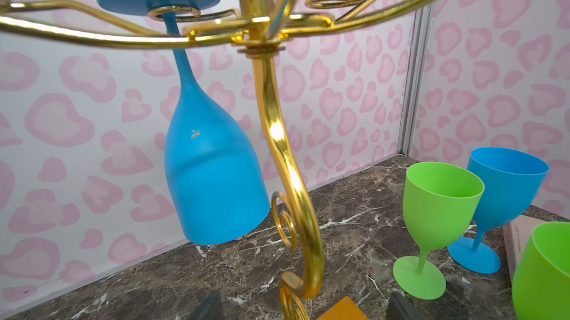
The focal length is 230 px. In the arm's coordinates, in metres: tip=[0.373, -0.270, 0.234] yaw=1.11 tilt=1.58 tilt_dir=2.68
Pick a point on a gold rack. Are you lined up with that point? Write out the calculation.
Gold rack: at (264, 25)
Spot straight below the gripper: (300, 306)
Offset right in the picture ≈ -0.007 m
Offset up in the picture ≈ 0.028 m
Picture right, in the arm's axes = (cos(yaw), sin(yaw)) = (cos(1.11), sin(1.11)) = (0.445, 0.896)
Picture up, in the arm's axes = (-sin(yaw), cos(yaw)) = (-0.896, 0.445)
Move = offset right × picture right + offset up × picture up = -0.007 × (0.445, 0.896) + 0.028 × (-0.896, 0.445) = (-0.028, 0.006) m
Goal = tip + move = (0.373, -0.270) + (-0.028, 0.006) = (0.345, -0.264) m
Distance to move = √((-0.028)² + 0.006²) = 0.029 m
Lined up (within 0.02 m)? 0.029 ≥ 0.02, so no
